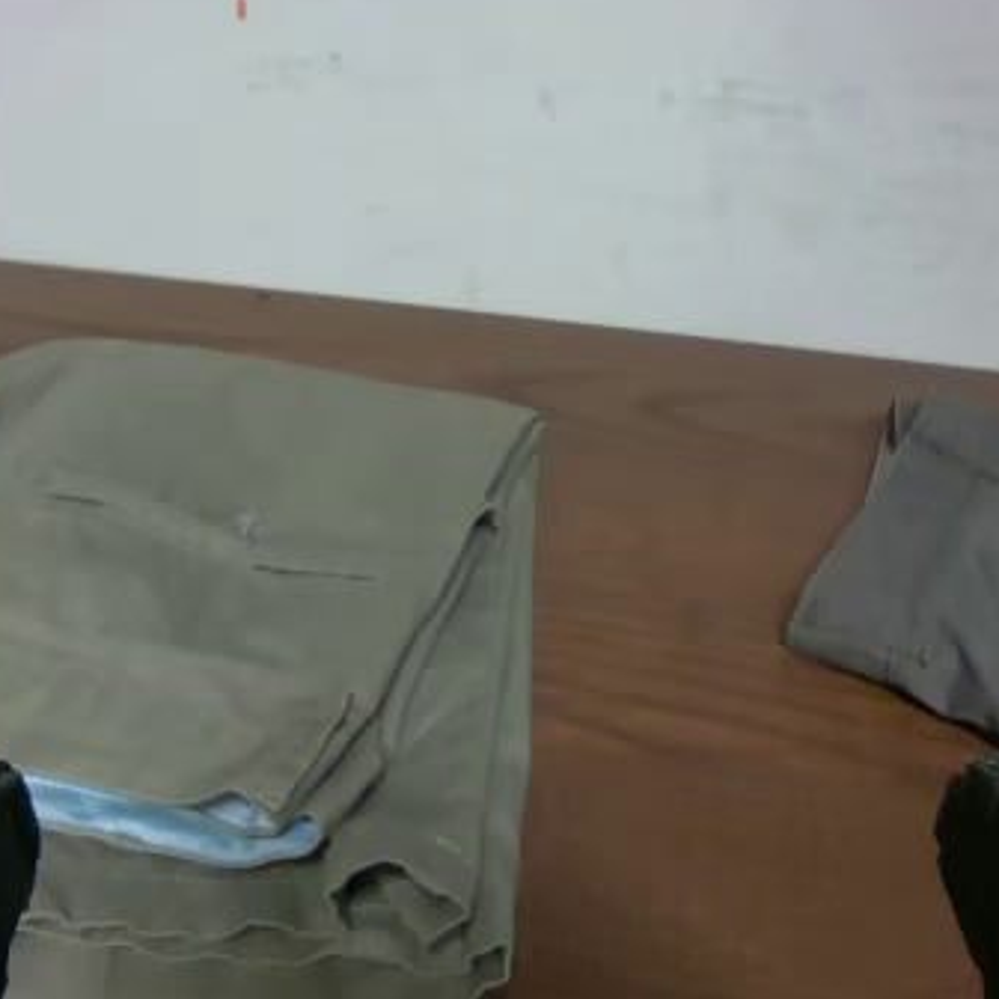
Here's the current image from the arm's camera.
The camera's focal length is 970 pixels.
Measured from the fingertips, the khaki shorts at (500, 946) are 17.8cm away.
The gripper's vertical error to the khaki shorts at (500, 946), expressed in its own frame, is 14.8cm down.
